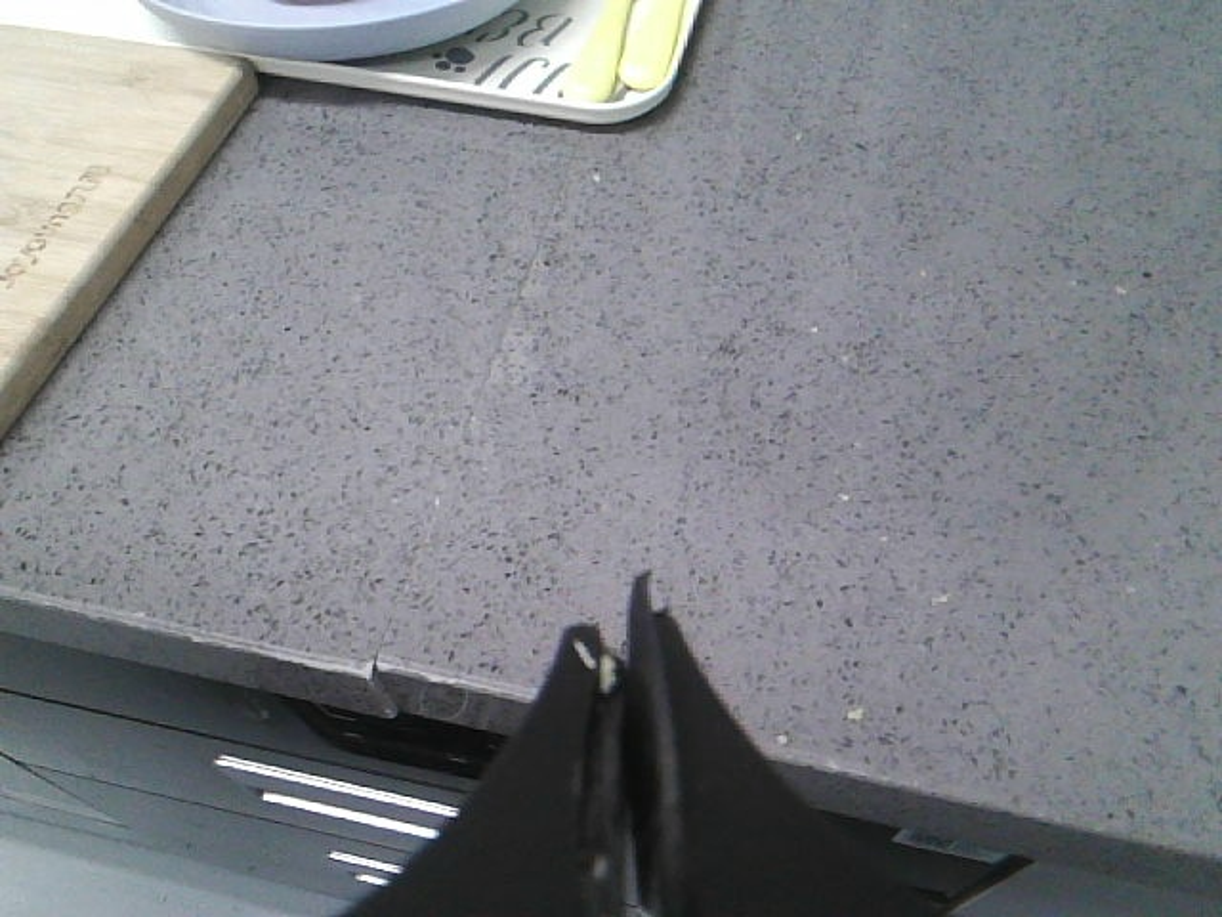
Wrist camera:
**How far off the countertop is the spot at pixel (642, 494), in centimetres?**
0.0

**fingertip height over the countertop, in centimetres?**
15.2

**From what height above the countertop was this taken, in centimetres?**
26.6

